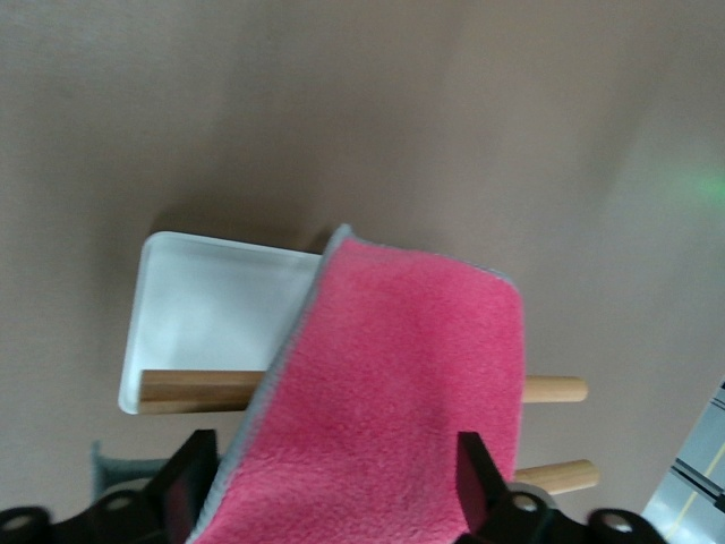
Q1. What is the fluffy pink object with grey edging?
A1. It is a cloth.

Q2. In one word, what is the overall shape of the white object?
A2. Rectangular

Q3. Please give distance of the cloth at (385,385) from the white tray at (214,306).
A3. 12.1cm.

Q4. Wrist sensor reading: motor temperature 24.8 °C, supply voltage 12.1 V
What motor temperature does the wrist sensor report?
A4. The motor temperature is 24.8 °C.

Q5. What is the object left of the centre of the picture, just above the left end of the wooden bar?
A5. It is a shallow tray.

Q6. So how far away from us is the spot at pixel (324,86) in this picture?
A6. 23.3cm.

